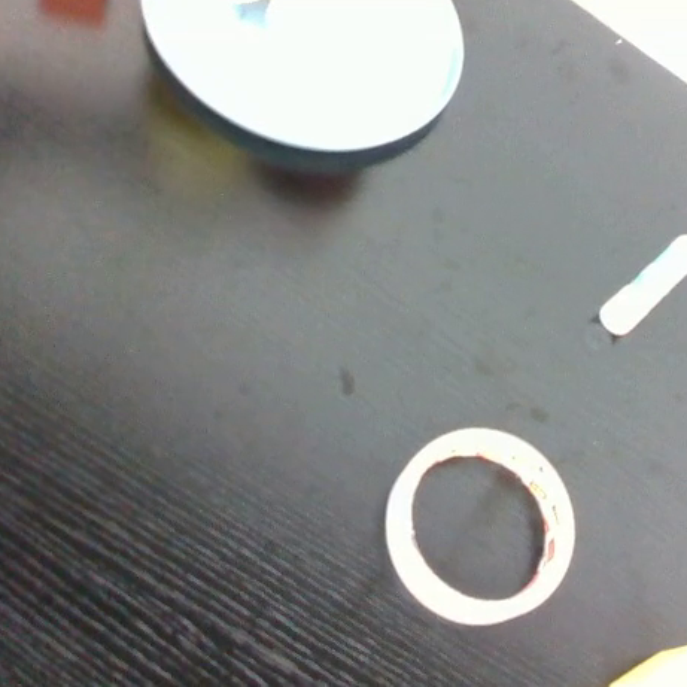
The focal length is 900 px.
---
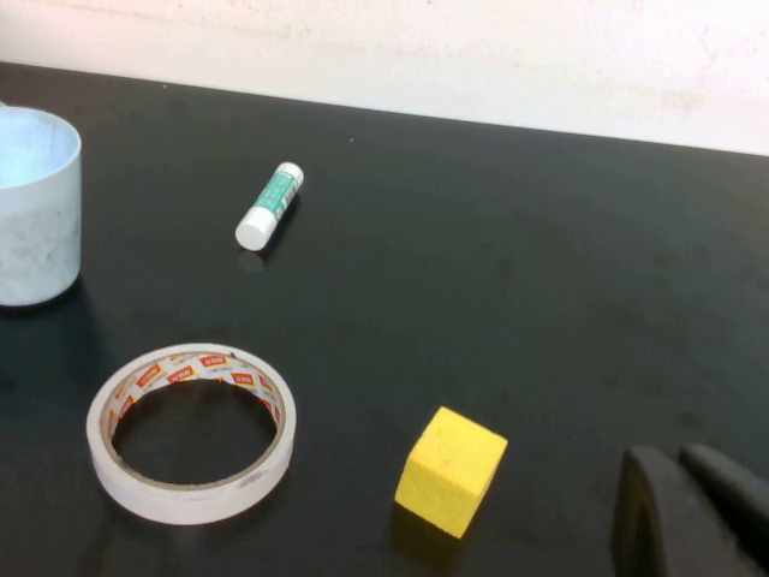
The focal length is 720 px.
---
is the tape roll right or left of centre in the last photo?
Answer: Left
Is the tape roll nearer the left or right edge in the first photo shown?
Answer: Right
